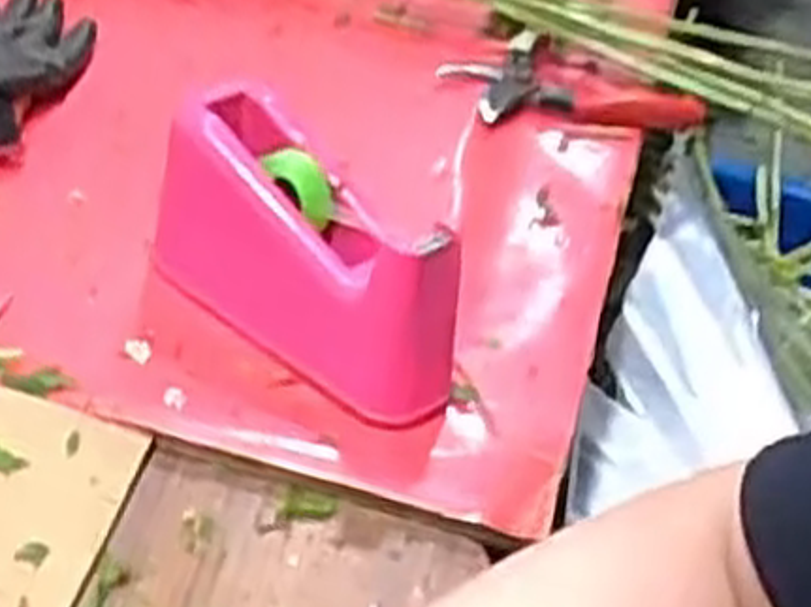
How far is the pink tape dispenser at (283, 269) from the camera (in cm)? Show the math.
Opposite edges: (167, 150), (452, 367)
Real size ≈ 19.7 cm
Size in the image = √((452 - 167)² + (367 - 150)²) = 358 px
Focal length ≈ 1430 px
Depth = focal length × real size / size in the image = 1430 × 19.7 / 358 = 78.7 cm
